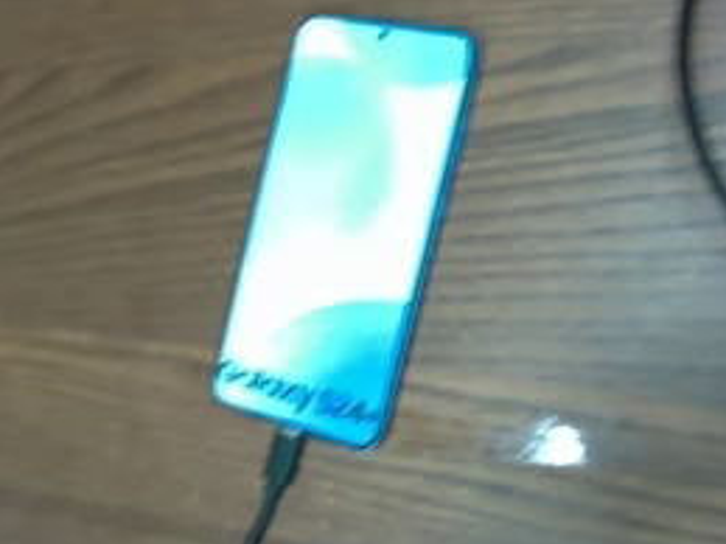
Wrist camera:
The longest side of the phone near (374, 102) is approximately 15.6 centimetres.
